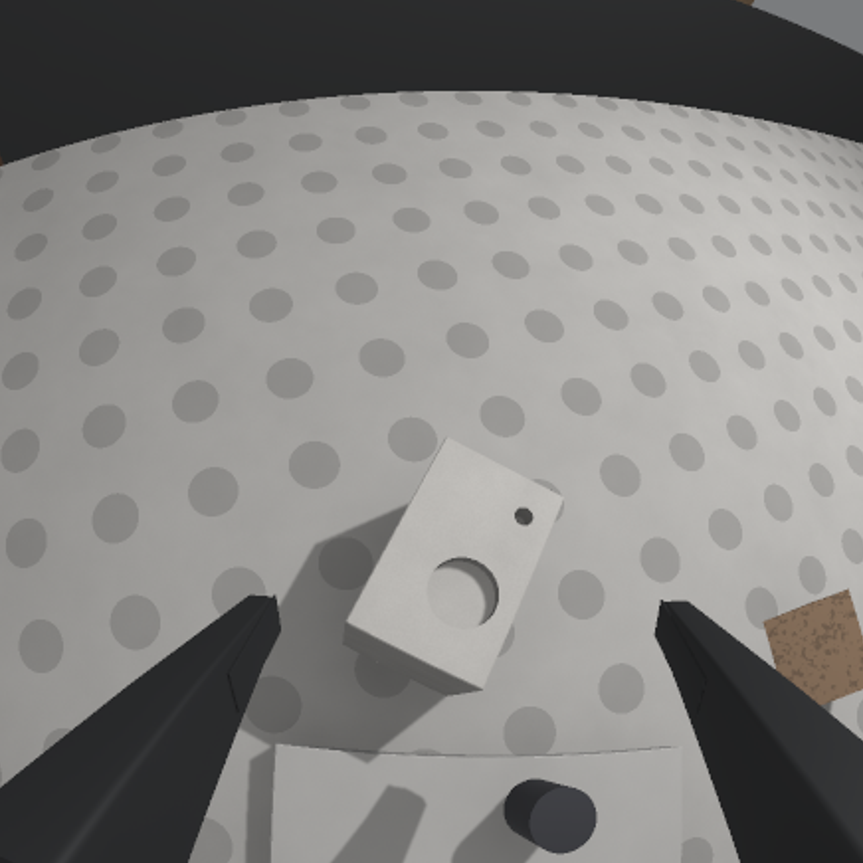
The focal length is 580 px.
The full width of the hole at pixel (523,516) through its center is 0.007 m.
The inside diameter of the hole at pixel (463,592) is 0.025 m.
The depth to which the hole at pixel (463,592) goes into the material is 0.005 m.
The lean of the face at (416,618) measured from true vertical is 90 degrees.
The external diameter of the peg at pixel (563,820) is 0.026 m.
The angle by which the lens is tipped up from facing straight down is 29 degrees.
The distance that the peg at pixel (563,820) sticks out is 0.034 m.
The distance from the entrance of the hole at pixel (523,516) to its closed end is 0.010 m.
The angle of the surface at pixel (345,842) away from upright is 90 degrees.
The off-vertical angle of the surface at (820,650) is 51 degrees.
